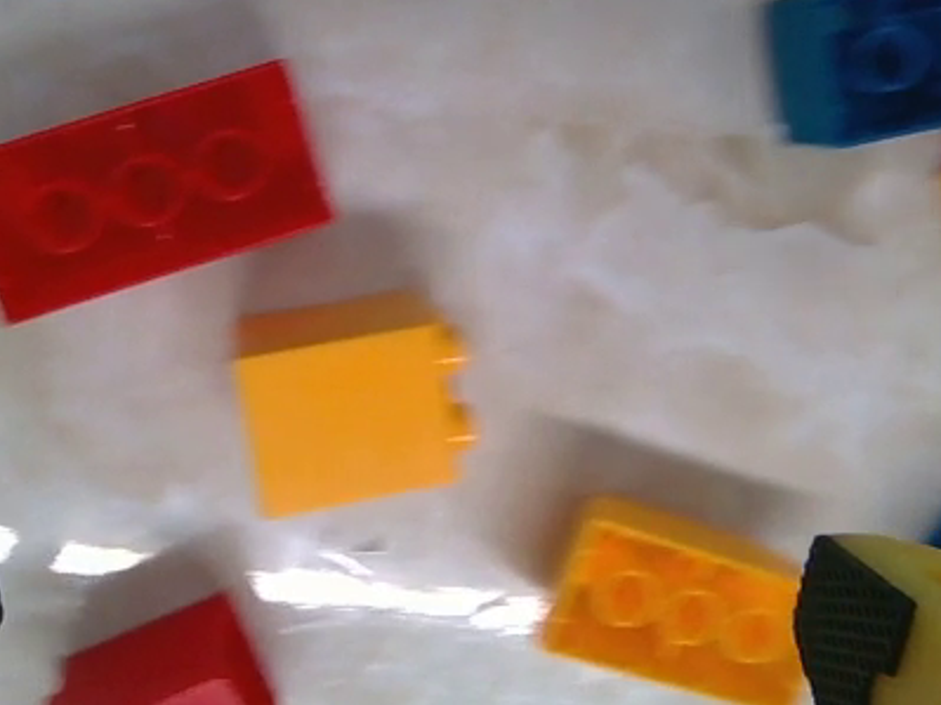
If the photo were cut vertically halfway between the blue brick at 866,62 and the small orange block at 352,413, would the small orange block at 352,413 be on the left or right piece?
left
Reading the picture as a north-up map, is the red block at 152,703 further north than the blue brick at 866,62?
no
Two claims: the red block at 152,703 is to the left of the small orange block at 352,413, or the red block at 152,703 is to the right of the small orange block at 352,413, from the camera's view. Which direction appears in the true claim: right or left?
left
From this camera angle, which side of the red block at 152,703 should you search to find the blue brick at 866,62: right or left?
right
